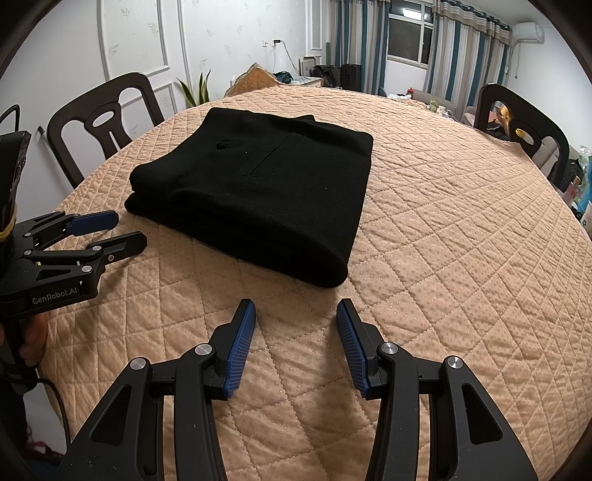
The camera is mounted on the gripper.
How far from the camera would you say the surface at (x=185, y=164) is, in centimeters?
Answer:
About 16.4 centimeters.
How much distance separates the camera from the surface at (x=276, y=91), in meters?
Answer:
I'd estimate 0.461 meters.
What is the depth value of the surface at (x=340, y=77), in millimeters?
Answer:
Roughly 2939 millimeters from the viewpoint.
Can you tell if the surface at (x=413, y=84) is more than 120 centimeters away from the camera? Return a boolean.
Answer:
True
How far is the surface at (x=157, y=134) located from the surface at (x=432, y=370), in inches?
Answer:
Estimated: 18.3 inches.
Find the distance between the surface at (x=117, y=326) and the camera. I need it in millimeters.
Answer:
Approximately 106 millimeters.
